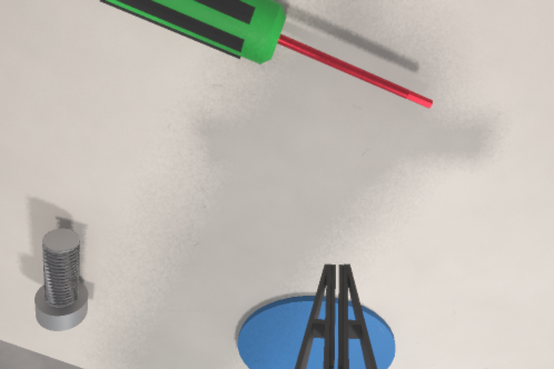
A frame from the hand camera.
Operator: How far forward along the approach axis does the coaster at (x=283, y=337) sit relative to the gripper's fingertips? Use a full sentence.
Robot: Depth-wise, along the approach, the coaster at (x=283, y=337) lies in front of the fingers by 5.4 cm.
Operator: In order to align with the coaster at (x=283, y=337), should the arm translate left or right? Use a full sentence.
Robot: For alignment with the coaster at (x=283, y=337), the direction of travel is left.
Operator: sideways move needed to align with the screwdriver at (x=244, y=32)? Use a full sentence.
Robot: The horizontal offset in the image from the tool tip to the screwdriver at (x=244, y=32) is 3.1 cm to the left.
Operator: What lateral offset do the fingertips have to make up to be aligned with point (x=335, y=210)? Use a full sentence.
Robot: The lateral shift required before the jaws line up with point (x=335, y=210) is 0.1 cm to the left.
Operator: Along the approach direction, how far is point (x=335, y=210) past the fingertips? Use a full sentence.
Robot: The remaining forward travel before the fingers are even with point (x=335, y=210) is 6.0 cm.
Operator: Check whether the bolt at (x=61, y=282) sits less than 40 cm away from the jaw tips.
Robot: Yes.
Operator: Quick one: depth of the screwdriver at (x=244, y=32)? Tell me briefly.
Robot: The screwdriver at (x=244, y=32) sits 14.2 cm from the camera.
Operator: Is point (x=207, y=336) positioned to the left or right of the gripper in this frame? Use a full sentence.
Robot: For alignment with point (x=207, y=336), the direction of travel is left.
